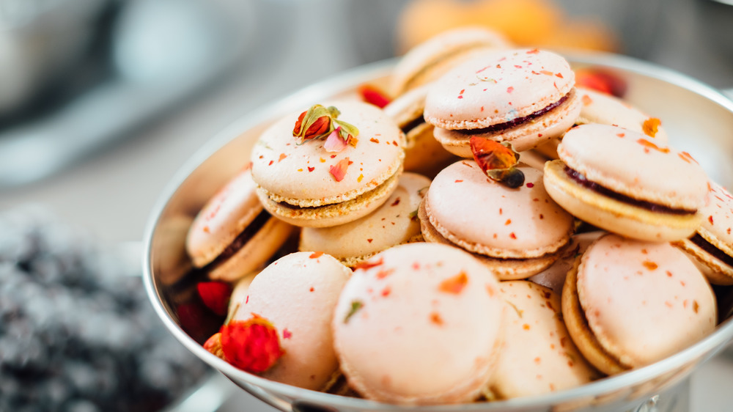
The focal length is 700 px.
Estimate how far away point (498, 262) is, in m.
0.21
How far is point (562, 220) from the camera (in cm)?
21.4
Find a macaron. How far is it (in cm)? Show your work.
Position in the image: (419, 326)
Edges: (339, 358), (498, 294)
Size in the image = sqrt((498 - 339)^2 + (358 - 294)^2) = 171 px
True size ≈ 4.4 cm
Distance = focal length * true size / size in the image = 700 * 4.4 / 171 = 18.0 cm
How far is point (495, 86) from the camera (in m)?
0.22
